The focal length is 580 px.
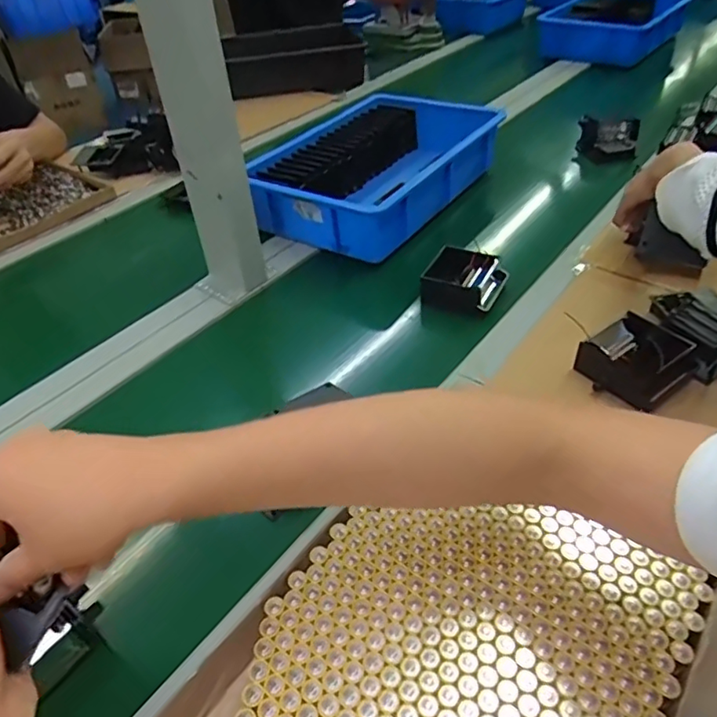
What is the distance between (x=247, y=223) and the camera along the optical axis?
28.52 inches

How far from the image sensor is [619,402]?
1.951 ft

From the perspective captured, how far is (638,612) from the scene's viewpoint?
389 mm

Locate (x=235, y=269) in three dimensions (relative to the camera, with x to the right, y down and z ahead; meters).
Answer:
(-0.164, -0.119, 0.768)

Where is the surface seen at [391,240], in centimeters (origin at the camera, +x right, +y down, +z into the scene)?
(4.5, -16.4, 80.1)

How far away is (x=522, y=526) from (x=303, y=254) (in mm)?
536

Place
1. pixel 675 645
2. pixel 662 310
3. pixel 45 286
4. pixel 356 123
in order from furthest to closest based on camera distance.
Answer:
pixel 45 286
pixel 356 123
pixel 662 310
pixel 675 645

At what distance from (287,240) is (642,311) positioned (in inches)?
20.00

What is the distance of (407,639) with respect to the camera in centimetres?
38.6

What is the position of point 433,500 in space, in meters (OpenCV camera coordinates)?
(0.047, 0.090, 0.363)

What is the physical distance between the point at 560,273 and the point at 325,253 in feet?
1.086

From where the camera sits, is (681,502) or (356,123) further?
(356,123)

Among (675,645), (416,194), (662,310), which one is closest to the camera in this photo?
(675,645)

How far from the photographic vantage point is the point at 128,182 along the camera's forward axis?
106.6cm

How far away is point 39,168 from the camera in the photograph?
112.6 centimetres

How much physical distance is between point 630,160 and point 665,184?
1.491ft

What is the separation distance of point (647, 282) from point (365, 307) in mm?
387

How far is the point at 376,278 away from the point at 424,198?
13.4 cm

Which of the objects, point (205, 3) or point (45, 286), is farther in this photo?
point (45, 286)

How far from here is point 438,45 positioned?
1626 millimetres

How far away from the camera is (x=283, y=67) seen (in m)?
1.422

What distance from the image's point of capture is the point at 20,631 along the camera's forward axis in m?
0.365

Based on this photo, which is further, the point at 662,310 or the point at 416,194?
the point at 416,194
